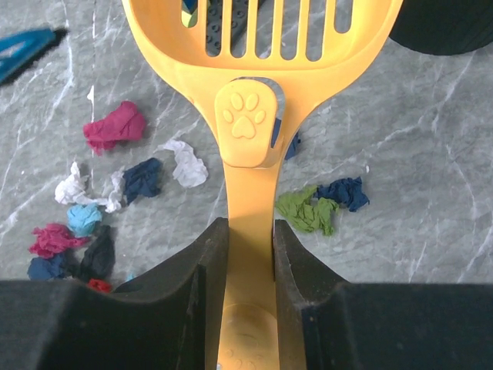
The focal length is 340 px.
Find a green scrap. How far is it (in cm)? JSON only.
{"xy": [308, 217], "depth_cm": 36.2}
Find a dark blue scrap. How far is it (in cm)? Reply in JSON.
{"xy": [142, 175], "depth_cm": 39.8}
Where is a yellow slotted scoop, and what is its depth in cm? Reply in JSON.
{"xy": [236, 103], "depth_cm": 10.8}
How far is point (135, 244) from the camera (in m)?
0.401
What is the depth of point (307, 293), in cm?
7.1
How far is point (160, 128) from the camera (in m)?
0.421
